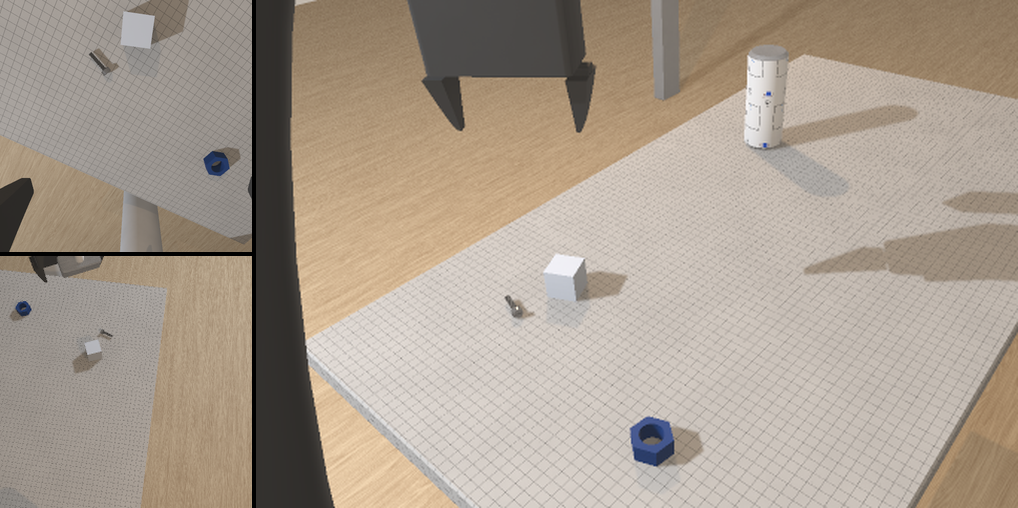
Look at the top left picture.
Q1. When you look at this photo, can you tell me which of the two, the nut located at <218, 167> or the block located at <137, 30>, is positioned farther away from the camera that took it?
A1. nut

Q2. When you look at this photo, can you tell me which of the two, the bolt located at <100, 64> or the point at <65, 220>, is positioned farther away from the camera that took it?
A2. point at <65, 220>

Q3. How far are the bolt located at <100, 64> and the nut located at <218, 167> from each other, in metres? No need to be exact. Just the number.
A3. 0.23

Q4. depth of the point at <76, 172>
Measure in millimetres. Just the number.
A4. 1263

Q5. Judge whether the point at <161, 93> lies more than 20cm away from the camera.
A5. yes

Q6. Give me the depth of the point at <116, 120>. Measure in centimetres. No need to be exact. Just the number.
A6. 32

